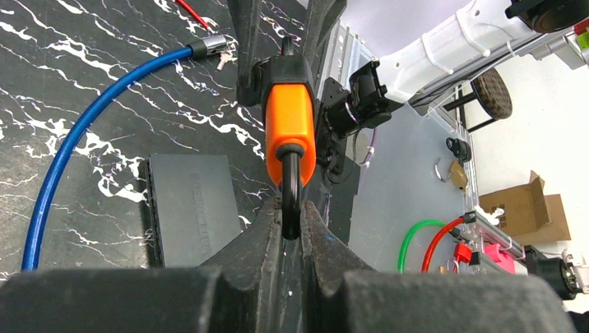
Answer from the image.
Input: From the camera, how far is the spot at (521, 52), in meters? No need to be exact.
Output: 0.75
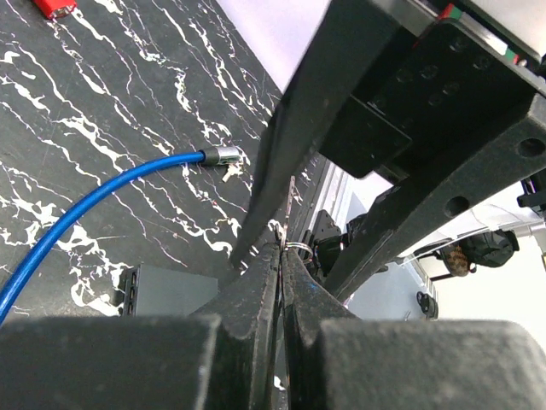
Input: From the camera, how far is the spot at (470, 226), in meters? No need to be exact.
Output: 0.46
